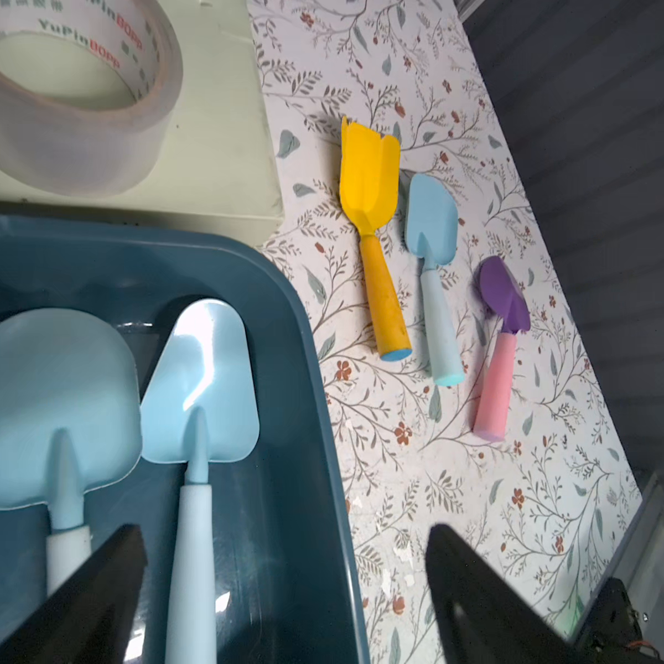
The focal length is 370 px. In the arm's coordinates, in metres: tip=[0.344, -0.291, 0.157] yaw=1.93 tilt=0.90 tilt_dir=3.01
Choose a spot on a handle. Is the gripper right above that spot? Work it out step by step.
Handle: pixel (388, 323)
Going straight down, the gripper lands at: (158, 494)
Offset right in the picture ≈ 0.160 m
Offset up in the picture ≈ 0.110 m
Picture right, in the arm's axes = (cos(yaw), sin(yaw)) = (cos(1.93), sin(1.93)) = (-0.352, 0.936)
Picture up, in the arm's axes = (-sin(yaw), cos(yaw)) = (-0.936, -0.352)
Move = offset right × picture right + offset up × picture up = 0.160 × (-0.352, 0.936) + 0.110 × (-0.936, -0.352) = (-0.159, 0.111) m
Target = tip + move = (0.344, -0.291) + (-0.159, 0.111) = (0.185, -0.180) m
Length of the move = √((-0.159)² + 0.111²) = 0.194 m
Lined up (within 0.02 m)? 0.194 ≥ 0.02, so no
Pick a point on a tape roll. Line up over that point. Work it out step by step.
Tape roll: pixel (71, 150)
Going straight down, the gripper lands at: (158, 494)
Offset right in the picture ≈ -0.064 m
Offset up in the picture ≈ 0.133 m
Picture right, in the arm's axes = (cos(yaw), sin(yaw)) = (cos(1.93), sin(1.93)) = (-0.352, 0.936)
Picture up, in the arm's axes = (-sin(yaw), cos(yaw)) = (-0.936, -0.352)
Move = offset right × picture right + offset up × picture up = -0.064 × (-0.352, 0.936) + 0.133 × (-0.936, -0.352) = (-0.102, -0.107) m
Target = tip + move = (0.344, -0.291) + (-0.102, -0.107) = (0.242, -0.398) m
Length of the move = √((-0.102)² + (-0.107)²) = 0.148 m
Already lined up (within 0.02 m)? 0.148 ≥ 0.02, so no
